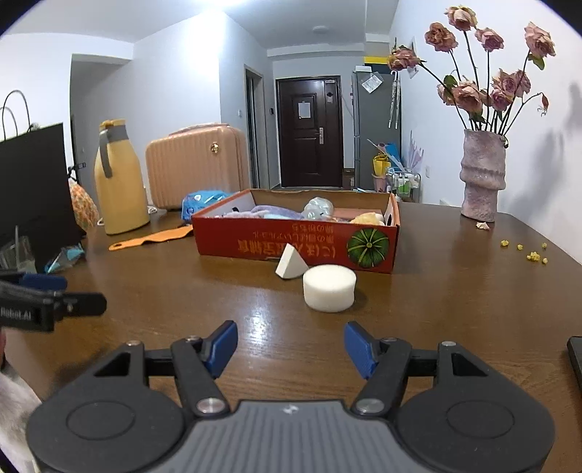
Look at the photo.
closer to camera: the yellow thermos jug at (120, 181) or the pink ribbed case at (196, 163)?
It's the yellow thermos jug.
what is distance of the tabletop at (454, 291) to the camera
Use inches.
About 12.3 in from the camera.
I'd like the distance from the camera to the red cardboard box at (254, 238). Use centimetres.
About 40.5 cm from the camera.
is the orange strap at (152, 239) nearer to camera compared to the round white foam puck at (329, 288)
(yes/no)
No
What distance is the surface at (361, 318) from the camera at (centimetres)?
Roughly 28.1 cm.
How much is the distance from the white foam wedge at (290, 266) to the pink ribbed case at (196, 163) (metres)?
Around 0.515 m.
